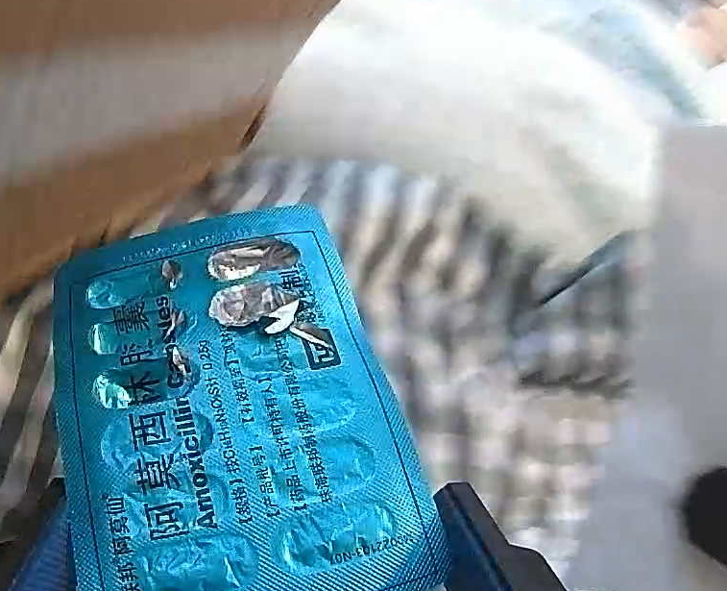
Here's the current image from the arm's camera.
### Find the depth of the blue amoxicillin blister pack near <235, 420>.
11.4 cm

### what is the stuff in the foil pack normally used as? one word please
medicine

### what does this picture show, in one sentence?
a close view of a blue blister pack of amoxicillin capsules at a gripper, above a blurry checked cloth.

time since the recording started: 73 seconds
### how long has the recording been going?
73 seconds

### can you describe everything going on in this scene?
a blue foil blister pack with chinese writing and the words amoxicillin capsules is up close at the gripper, and some of its pockets have been popped open. behind it there's a blurry checked cloth in dark and light tones. something brown like cardboard is at the top left, with pale, out of focus things at the top and right.

